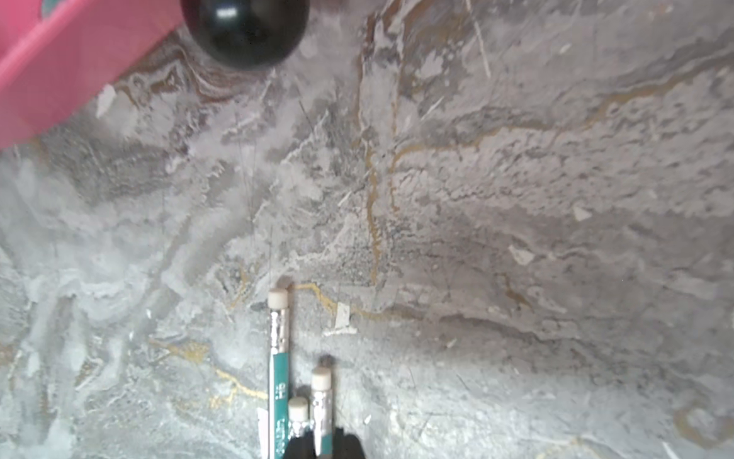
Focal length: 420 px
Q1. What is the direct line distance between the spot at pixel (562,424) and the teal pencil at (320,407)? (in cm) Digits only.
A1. 7.6

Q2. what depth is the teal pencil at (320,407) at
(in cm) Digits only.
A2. 14.7

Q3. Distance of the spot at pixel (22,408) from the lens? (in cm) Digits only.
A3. 17.7

